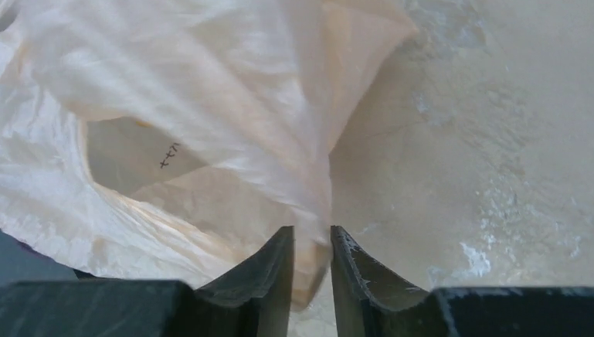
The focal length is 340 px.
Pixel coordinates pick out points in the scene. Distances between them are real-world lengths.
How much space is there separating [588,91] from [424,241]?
0.193 meters

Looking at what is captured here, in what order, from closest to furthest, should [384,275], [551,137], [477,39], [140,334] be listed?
1. [140,334]
2. [384,275]
3. [551,137]
4. [477,39]

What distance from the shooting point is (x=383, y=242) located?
0.329 metres

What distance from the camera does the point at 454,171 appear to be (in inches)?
12.23

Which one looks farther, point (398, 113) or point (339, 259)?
point (398, 113)

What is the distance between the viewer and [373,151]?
34.3cm

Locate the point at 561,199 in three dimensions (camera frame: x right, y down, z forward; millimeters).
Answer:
(229, 27, 274)

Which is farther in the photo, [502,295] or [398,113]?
[398,113]

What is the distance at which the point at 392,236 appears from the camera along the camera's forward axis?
1.071 ft

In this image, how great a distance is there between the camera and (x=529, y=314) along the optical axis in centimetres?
3.1

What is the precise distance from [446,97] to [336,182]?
0.138 m

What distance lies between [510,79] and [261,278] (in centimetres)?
31.7

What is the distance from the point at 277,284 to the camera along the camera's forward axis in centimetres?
8.3

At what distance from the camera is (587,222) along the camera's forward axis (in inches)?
10.44

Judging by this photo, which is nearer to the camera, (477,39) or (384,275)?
(384,275)

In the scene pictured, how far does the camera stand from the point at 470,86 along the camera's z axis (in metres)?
0.313

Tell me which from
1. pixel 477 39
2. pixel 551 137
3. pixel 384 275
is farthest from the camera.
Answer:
pixel 477 39

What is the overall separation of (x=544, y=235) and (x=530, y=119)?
103 mm

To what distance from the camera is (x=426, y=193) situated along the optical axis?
0.318 meters

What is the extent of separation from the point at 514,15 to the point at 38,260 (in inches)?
26.84

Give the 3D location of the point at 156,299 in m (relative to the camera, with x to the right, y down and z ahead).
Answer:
(-0.014, 0.013, 0.034)

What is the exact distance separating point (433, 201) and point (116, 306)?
1.047 feet

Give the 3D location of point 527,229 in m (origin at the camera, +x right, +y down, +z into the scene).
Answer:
(0.204, 0.053, 0.281)
